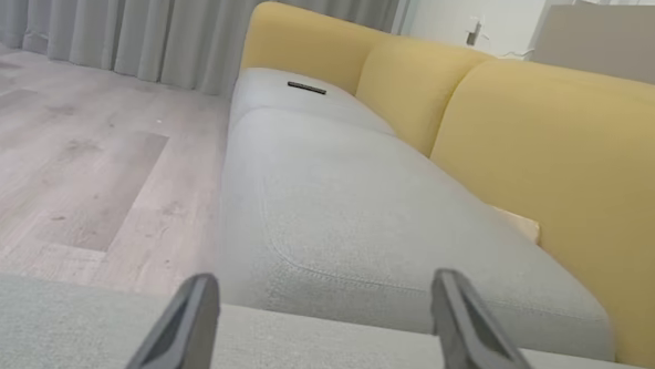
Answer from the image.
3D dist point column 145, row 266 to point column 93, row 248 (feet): 0.4
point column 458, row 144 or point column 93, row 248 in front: point column 93, row 248
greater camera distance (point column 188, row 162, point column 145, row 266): point column 188, row 162
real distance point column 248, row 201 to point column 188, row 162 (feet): 4.2
